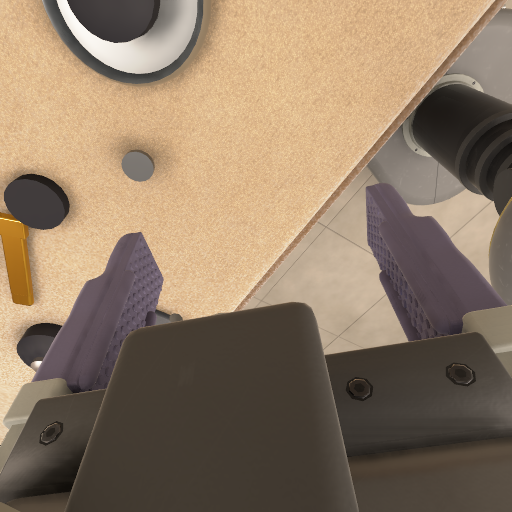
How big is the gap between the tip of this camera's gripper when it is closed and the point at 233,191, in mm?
370

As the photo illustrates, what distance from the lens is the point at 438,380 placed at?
64 mm

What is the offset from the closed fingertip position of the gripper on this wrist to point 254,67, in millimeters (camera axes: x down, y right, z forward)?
(-213, -2, 266)

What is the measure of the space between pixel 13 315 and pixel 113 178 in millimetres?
357

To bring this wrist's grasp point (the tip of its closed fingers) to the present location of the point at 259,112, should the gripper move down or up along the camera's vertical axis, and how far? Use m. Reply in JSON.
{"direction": "up", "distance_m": 0.172}

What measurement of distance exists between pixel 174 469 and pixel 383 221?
107 mm

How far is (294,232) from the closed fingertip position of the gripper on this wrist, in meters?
0.411

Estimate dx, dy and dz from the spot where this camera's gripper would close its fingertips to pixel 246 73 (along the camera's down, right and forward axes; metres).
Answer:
(-0.208, -0.012, 0.269)

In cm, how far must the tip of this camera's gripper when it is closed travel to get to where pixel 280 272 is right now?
135.2

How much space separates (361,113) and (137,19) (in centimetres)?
27.6

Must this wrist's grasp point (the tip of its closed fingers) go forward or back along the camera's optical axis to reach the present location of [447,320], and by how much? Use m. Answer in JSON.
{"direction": "back", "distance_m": 0.072}

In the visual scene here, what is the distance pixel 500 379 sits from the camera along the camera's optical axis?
0.062 meters

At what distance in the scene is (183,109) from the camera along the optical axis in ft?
1.476

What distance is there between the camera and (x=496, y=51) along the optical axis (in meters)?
0.809

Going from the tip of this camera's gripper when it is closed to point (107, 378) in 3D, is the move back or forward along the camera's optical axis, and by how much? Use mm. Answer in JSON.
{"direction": "back", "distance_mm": 49}

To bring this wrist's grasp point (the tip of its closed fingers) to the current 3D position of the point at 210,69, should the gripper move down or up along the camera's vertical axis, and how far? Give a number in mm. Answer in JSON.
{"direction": "up", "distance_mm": 211}

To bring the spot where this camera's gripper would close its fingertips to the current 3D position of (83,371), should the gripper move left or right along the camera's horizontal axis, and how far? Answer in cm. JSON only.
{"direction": "left", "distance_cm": 4.7}

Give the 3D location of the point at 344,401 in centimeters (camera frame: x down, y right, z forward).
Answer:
(2.6, 1.6, 6.4)

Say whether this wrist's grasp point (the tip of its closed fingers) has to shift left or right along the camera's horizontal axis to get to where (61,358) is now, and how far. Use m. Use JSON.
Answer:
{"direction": "left", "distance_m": 0.055}

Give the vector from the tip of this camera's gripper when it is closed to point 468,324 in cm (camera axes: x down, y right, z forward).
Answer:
(2.4, 4.8, -7.6)
